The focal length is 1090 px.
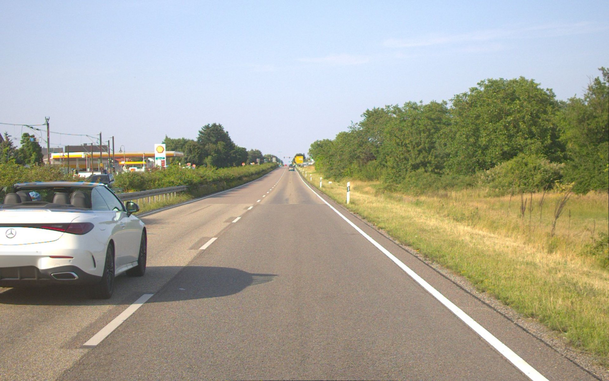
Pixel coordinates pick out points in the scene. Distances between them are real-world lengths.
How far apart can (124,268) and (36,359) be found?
15.2 ft

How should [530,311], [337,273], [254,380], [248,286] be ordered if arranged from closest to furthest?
[254,380] → [530,311] → [248,286] → [337,273]

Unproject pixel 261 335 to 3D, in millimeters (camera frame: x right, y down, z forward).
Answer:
(-382, 1375, 10130)

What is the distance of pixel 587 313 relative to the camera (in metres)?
12.1

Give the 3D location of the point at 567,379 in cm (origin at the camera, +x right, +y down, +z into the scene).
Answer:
(197, 142, 806)

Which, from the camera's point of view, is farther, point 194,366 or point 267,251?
point 267,251

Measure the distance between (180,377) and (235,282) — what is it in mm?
6726

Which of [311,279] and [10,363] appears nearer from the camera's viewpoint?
[10,363]

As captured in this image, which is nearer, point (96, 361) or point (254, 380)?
point (254, 380)

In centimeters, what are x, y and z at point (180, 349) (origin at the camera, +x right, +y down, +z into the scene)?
(-105, 139, 935)

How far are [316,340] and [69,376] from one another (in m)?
2.51

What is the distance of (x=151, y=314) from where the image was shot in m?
11.5

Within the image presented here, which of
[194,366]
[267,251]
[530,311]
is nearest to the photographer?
[194,366]

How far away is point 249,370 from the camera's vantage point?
8.32 meters

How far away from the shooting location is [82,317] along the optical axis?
36.8ft

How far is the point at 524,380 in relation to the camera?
8004 mm

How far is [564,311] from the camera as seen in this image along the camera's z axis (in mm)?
11846

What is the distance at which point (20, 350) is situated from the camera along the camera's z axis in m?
9.21

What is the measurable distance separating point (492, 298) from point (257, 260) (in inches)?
225

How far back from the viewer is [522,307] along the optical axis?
12203mm

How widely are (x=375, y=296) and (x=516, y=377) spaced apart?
5.05m

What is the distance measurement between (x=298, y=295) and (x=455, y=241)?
37.3 ft

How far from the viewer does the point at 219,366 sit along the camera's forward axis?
8529 millimetres
